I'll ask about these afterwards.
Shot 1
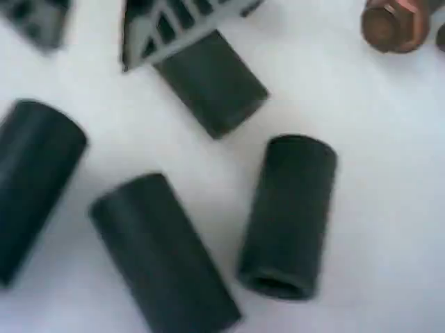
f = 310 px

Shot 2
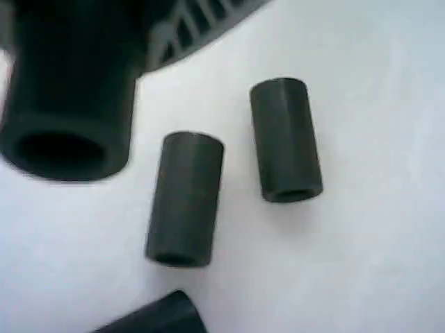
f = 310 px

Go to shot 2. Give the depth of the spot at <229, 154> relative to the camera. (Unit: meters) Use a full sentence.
The distance from the camera to the spot at <229, 154> is 0.224 metres.
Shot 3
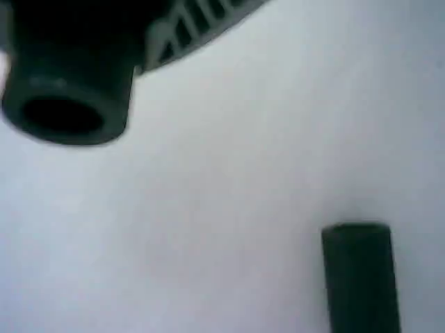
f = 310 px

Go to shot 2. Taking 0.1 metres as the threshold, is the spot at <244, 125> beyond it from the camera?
Yes
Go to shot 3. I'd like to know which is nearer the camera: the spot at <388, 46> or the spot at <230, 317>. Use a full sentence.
Between the spot at <388, 46> and the spot at <230, 317>, the one that comes first in depth is the spot at <230, 317>.
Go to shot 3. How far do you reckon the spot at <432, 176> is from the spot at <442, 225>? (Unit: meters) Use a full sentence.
The spot at <442, 225> lies at a distance from the spot at <432, 176> of about 0.036 metres.
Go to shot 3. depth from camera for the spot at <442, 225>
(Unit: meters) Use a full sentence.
Measured from the camera, the spot at <442, 225> is 0.230 metres away.
